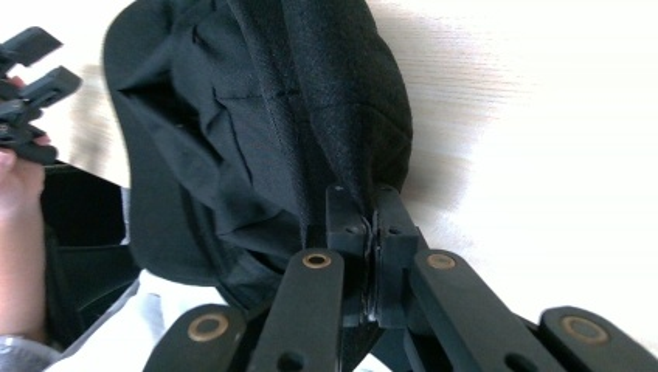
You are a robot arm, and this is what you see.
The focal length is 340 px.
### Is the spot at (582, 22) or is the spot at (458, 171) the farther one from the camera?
the spot at (458, 171)

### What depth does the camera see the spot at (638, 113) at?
14.5 centimeters.

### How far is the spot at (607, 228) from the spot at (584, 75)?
It's about 7.5 centimeters.

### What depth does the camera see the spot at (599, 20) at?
It's roughly 14.3 centimeters from the lens.

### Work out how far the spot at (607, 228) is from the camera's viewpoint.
Somewhere near 16.3 centimeters.

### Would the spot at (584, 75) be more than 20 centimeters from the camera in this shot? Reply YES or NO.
NO

